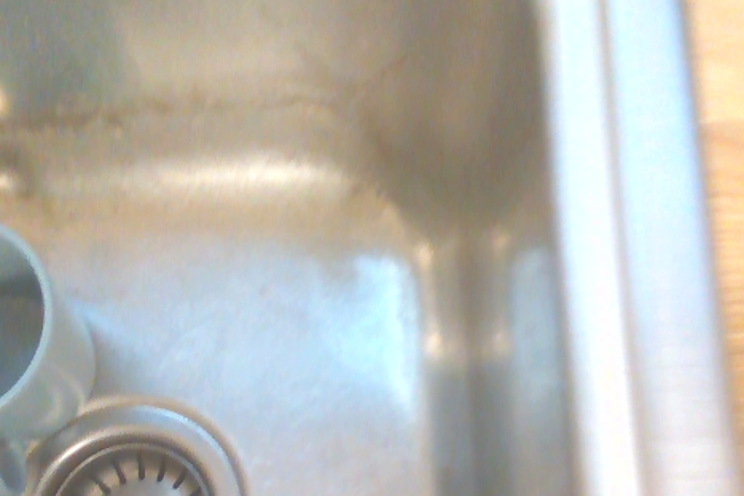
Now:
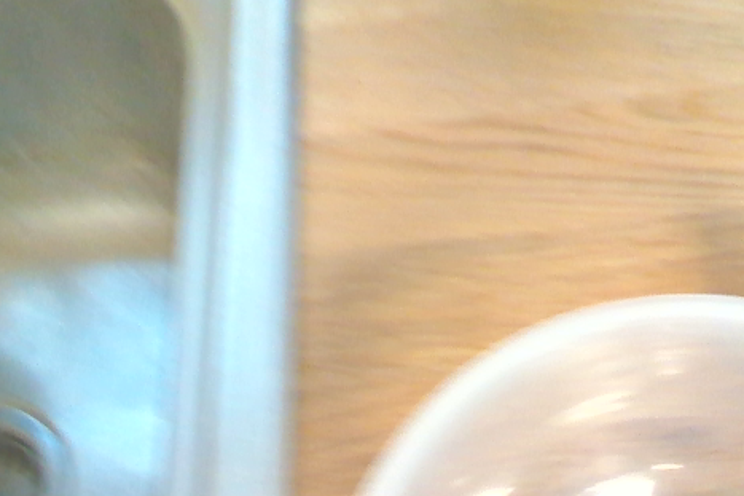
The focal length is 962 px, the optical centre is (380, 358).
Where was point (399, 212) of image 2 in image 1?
out of view
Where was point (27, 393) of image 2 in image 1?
[181, 392]
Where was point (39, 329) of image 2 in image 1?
[189, 315]
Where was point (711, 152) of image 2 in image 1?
out of view
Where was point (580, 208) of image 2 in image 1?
out of view
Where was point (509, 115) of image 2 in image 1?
out of view
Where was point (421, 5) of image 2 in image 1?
out of view
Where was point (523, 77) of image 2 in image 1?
out of view
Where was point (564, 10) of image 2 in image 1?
out of view
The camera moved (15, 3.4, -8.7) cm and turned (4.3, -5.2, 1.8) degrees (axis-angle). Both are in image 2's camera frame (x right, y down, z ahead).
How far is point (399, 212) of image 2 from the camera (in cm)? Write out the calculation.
In image 1: out of view, so can't triangulate
Estimated depth: about 35.8 cm
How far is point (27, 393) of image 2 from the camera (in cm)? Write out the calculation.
In image 1: (181, 392)
Lens distortion: small
With the camera's turn undone = (181, 392) rotated by (-4.3, 5.2, -1.8) degrees = (272, 468)
Parallax in x = 272 - 27 = 245 px
Pixels from centre = 272 - 380 = -108 px
Depth = (focal length * move right - pixels from centre * move ahead) / parallax = (962 * 15 - (-108) * (-8.7)) / 245 = (14430 - 939.6) / 245 = 13490.4 / 245 = 55.1 cm
